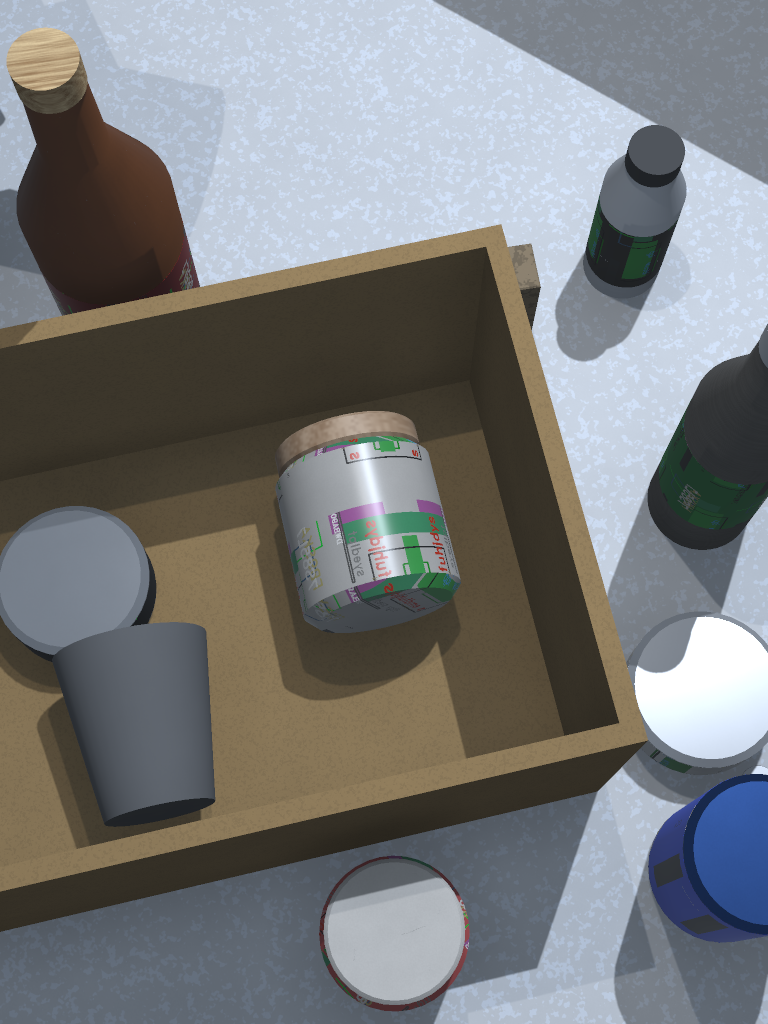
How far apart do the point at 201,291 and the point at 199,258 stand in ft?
0.662

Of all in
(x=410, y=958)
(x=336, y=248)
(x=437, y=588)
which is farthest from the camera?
(x=336, y=248)

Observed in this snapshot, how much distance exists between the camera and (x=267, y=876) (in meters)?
0.814

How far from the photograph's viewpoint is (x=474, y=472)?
880 mm

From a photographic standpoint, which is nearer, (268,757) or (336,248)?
(268,757)

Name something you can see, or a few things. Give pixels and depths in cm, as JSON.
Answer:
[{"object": "bottle", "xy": [636, 214], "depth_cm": 82.6}, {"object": "jar", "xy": [394, 933], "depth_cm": 70.4}]

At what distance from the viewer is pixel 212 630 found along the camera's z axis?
2.796 feet

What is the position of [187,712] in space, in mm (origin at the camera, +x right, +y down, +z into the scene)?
(-100, 102, 773)

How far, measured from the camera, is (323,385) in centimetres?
85.6

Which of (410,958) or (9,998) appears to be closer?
(410,958)

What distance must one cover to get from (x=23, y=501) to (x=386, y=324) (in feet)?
0.794

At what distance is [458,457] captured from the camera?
883 mm

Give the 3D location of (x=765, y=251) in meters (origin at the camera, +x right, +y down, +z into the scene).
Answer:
(0.233, -0.159, 0.927)

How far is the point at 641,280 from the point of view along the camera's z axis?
897mm

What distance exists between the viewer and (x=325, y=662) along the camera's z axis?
846 millimetres

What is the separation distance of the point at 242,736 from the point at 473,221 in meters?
0.345

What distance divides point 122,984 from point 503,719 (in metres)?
0.246

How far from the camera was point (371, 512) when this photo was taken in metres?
0.782
